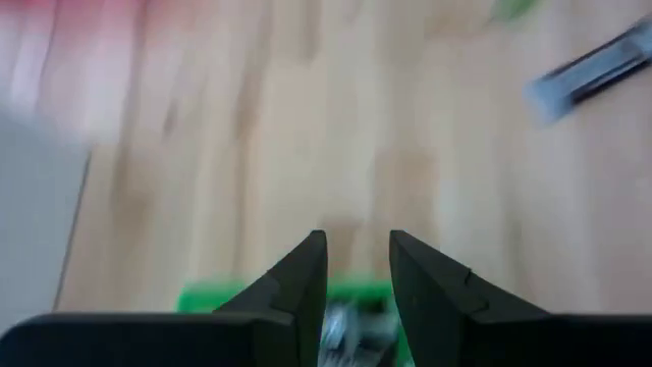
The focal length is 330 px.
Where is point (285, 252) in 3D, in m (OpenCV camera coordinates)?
(-0.031, 0.047, 0.239)

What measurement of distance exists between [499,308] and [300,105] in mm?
224

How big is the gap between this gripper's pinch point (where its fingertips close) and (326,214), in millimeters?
129

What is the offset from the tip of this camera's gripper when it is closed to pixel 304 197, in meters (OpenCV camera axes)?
(-0.028, -0.011, 0.134)

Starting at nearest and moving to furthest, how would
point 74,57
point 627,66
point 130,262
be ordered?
point 627,66 → point 130,262 → point 74,57

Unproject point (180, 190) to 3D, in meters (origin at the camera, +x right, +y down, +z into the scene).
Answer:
(-0.119, 0.003, 0.264)

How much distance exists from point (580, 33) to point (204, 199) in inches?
11.79

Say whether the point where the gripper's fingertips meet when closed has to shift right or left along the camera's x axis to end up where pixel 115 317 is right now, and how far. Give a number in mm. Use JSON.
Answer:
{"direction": "left", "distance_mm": 33}

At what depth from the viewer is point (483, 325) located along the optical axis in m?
0.05

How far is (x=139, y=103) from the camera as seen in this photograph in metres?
0.29

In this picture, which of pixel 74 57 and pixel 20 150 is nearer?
pixel 20 150

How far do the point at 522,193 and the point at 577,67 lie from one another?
0.300ft

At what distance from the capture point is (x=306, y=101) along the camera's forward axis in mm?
259

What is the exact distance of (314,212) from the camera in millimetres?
240

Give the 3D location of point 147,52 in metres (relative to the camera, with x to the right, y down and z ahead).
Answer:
(-0.166, -0.122, 0.298)

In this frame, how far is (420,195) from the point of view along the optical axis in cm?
22.8

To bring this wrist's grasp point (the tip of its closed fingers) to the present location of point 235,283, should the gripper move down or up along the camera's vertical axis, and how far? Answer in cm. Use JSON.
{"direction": "down", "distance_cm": 5.2}

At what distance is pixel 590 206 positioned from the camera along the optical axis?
207mm

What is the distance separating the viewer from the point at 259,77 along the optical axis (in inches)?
10.66

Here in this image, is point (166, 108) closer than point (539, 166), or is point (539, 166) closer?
point (539, 166)

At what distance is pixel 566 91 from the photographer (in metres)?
0.22

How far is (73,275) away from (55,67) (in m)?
0.20

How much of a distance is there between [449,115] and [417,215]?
2.97 inches

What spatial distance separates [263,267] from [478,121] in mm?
185

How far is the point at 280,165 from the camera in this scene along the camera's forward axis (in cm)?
25.2

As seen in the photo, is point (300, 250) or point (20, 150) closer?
point (300, 250)

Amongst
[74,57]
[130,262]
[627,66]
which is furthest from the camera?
[74,57]
